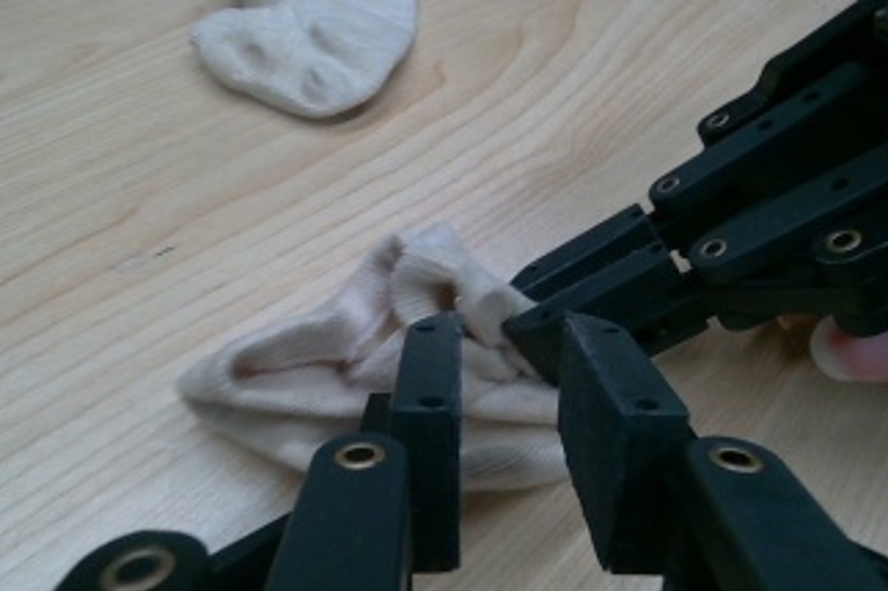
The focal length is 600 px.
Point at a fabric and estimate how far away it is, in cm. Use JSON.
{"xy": [306, 53], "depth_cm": 22.2}
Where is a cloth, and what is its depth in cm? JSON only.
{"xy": [281, 388], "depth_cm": 12.1}
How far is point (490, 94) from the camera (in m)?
0.236
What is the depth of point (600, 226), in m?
0.145
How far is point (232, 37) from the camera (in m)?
0.221
